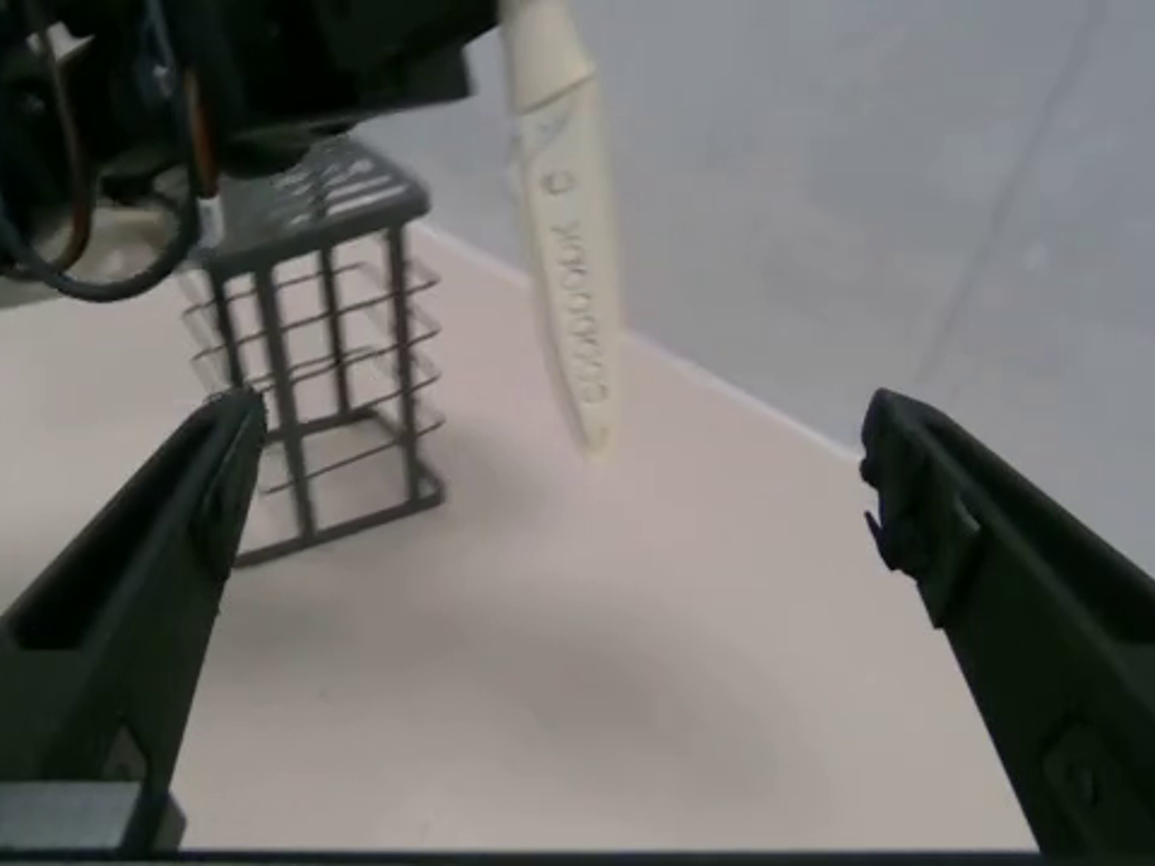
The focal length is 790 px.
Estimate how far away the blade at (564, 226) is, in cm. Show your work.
True size ≈ 2.4 cm
Edge pixels: (526, 230), (613, 222)
Apparent size = √((613 - 526)² + (230 - 222)²) = 87 px
Distance = focal length · true size / apparent size = 790 · 2.4 / 87 = 21.8 cm
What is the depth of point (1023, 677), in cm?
8.4
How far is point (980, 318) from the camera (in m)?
0.545
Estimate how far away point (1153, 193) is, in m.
0.452
